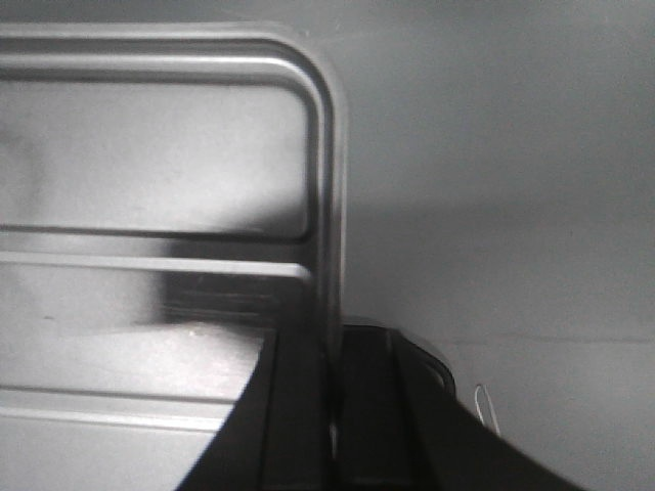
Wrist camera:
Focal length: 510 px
Q: From the point at (55,338), how far is the point at (325,119)? Use mm.
A: Roughly 94 mm
Q: What's the distance between the point at (525,263) and the point at (176,109)? Use mm.
A: Roughly 914 mm
Q: What's the depth of the point at (325,119) in this frame? Use mm.
A: Roughly 121 mm
Q: From the point at (329,435), how far is the point at (336,396)? Use mm.
A: Roughly 14 mm
Q: Check if the point at (55,338) is closer to camera than the point at (329,435). Yes or no?
A: No
Q: Is distance camera to the point at (176,109) smaller than 67 mm? Yes or no?
A: No
Q: So how far away from us is the point at (336,396) in this picture? Use mm.
A: Roughly 95 mm
Q: What's the depth of the point at (525,263) in this frame? Use mm.
A: Roughly 941 mm
